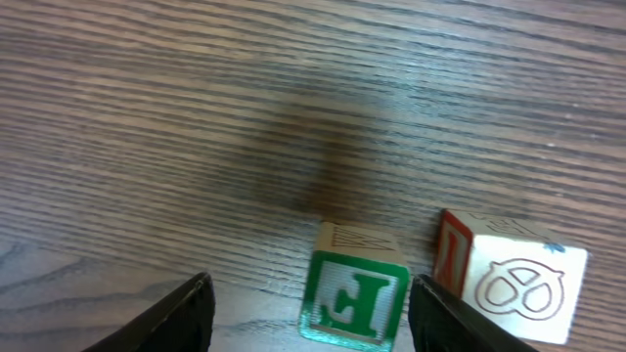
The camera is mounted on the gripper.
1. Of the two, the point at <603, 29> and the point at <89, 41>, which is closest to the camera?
The point at <603, 29>.
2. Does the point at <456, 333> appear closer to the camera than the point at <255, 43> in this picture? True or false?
True.
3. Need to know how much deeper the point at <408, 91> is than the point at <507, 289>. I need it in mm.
25 mm.
